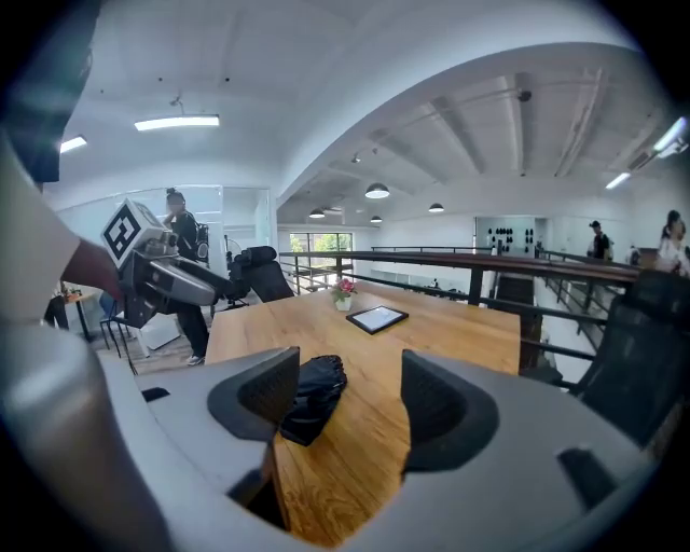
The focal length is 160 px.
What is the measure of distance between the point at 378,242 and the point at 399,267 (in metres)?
1.495

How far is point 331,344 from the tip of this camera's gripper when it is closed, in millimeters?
400

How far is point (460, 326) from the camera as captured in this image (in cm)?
50.5

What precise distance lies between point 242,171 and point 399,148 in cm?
351.1

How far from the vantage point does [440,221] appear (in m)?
5.172

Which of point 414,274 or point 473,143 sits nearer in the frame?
point 473,143

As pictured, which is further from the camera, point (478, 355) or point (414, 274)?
point (414, 274)

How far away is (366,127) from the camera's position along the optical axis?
1154 millimetres

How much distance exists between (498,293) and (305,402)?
16.461 ft

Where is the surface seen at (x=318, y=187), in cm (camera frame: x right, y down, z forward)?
(-97.7, -285.8, 504.3)

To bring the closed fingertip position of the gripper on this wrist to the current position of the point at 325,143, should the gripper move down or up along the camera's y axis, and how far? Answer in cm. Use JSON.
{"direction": "up", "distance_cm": 146.3}

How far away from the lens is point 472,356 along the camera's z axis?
34.5 centimetres

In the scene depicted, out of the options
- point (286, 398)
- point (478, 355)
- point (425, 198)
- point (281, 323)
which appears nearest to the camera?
point (286, 398)

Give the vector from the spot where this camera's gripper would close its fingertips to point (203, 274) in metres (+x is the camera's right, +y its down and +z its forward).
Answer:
(-0.230, -0.050, 0.109)

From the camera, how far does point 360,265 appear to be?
24.718 feet

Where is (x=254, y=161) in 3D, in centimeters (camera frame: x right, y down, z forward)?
(-180.1, -216.0, 254.6)

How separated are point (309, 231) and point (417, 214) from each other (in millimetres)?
4002

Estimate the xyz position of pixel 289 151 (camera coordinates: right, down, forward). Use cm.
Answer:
(-103.3, -214.4, 240.6)

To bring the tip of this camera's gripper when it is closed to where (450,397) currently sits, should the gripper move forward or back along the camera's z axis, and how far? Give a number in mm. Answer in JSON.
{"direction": "back", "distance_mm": 58}

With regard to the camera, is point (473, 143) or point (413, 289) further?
point (473, 143)

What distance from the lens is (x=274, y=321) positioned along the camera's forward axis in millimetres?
608

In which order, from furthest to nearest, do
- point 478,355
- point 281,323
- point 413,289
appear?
point 413,289 → point 281,323 → point 478,355

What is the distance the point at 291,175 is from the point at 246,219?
1.699 meters

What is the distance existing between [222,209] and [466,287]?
6.360 m

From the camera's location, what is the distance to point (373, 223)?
21.868 feet

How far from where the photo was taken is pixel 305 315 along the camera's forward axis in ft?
2.207

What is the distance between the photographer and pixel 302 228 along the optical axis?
548.4 cm
